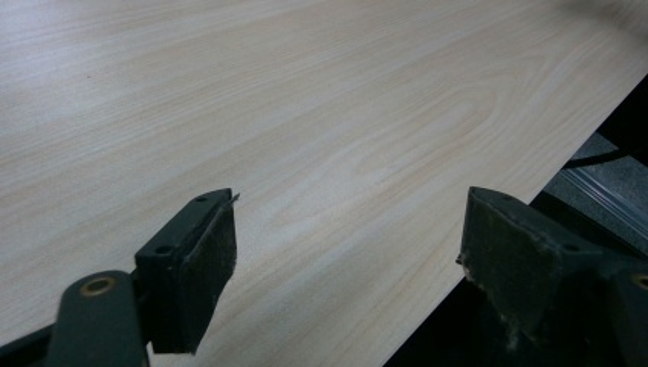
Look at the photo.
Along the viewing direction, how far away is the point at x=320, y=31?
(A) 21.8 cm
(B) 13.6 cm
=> A
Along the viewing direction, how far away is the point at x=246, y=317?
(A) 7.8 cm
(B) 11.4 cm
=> B
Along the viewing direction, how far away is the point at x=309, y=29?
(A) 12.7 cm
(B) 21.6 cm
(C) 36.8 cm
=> B
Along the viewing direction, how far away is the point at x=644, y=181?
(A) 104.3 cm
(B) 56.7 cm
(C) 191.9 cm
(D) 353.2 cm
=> A
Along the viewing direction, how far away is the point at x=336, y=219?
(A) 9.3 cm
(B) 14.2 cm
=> B
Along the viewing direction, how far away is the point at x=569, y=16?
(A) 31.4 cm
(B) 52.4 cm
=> A
